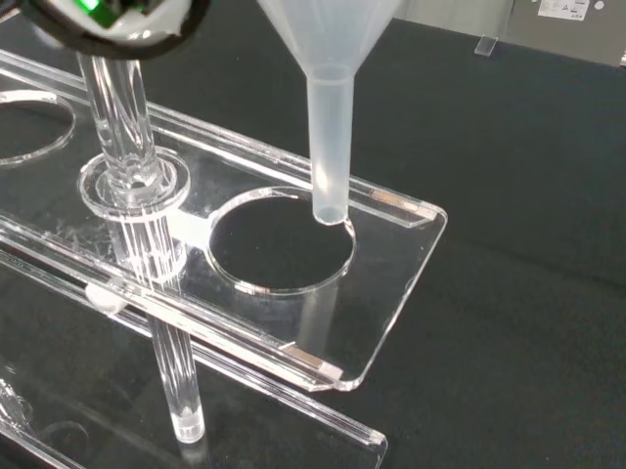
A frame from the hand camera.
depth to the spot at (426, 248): 18.4 cm
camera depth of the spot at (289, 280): 17.2 cm
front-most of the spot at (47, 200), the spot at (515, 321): the spot at (47, 200)
